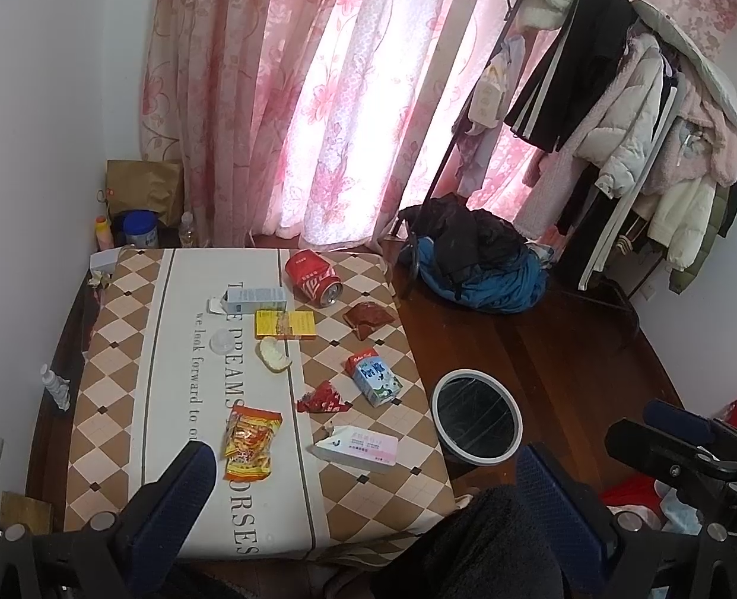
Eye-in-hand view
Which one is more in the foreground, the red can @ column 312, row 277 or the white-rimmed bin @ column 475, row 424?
red can
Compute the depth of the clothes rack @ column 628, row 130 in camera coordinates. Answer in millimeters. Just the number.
837
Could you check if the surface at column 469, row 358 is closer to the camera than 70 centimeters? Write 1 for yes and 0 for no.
0
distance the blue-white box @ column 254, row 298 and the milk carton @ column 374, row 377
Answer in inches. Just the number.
9.4
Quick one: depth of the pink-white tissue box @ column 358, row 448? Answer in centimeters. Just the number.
45.6
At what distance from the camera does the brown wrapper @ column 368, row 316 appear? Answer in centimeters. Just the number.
65.5
